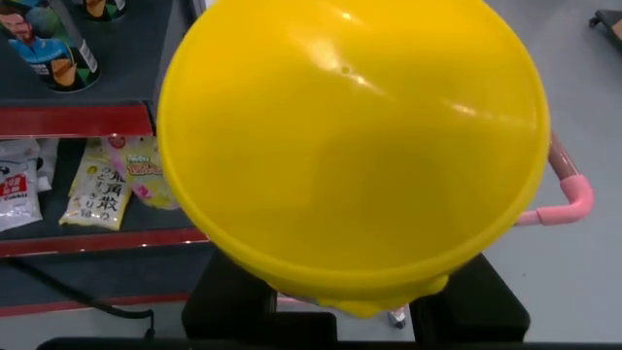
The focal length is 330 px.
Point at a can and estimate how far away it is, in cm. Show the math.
Position in the image: (46, 40)
Edges: (21, 56), (74, 26)
Span in pixels = √((74 - 21)² + (56 - 26)²) = 61 px
Real span ≈ 6.4 cm
Distance from the camera = focal length · real span / span in pixels = 330 · 6.4 / 61 = 34.6 cm
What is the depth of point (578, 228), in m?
1.416
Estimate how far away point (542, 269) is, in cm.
132.2
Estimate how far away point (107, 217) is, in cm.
73.9
